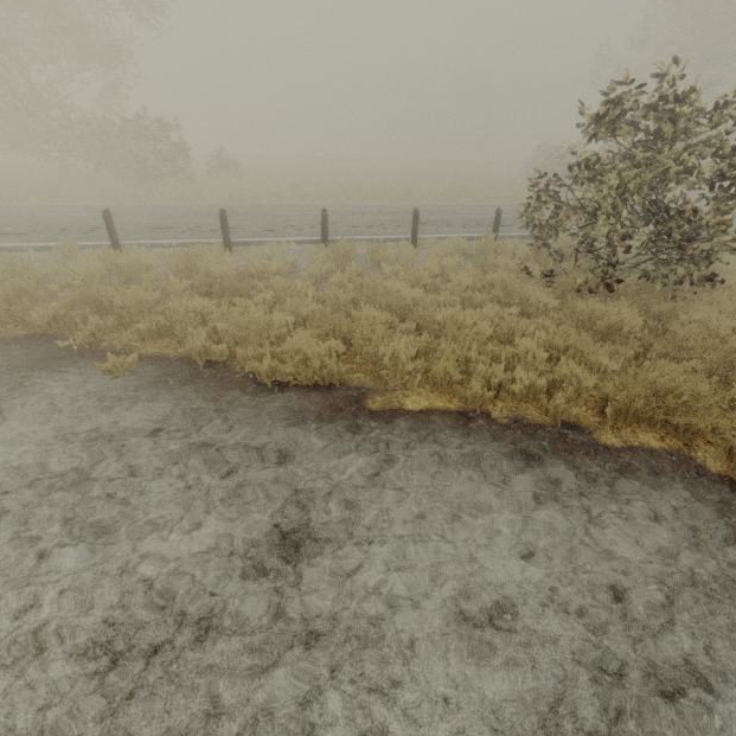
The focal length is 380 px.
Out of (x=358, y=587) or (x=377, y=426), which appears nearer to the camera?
(x=358, y=587)

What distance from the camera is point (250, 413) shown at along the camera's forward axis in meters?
4.60

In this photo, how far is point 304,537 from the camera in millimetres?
3246

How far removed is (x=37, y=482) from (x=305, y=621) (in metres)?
2.99

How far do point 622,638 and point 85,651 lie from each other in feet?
12.0

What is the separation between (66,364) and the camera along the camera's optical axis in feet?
17.8

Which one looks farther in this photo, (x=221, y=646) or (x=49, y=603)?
(x=49, y=603)

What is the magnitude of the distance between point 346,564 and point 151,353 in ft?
14.5

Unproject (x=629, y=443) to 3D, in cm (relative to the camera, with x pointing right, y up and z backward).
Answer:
(294, -85, -423)

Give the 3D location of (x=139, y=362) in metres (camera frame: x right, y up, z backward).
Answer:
(-3.31, 0.09, -5.52)

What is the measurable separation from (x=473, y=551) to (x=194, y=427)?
3233 millimetres

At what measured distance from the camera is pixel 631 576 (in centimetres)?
300

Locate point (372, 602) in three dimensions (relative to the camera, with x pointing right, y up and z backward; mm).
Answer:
(37, -1743, -2821)

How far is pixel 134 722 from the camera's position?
224 cm

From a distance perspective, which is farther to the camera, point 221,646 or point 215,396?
point 215,396

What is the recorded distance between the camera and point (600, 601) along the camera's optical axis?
2.84m

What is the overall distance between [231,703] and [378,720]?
90 cm

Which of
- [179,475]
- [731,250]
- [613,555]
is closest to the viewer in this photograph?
[613,555]

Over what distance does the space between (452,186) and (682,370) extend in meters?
21.3

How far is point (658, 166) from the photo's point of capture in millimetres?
5855

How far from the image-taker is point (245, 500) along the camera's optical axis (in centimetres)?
354

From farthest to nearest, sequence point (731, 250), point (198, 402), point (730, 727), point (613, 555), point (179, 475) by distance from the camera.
point (731, 250) → point (198, 402) → point (179, 475) → point (613, 555) → point (730, 727)

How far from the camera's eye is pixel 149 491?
12.0 feet
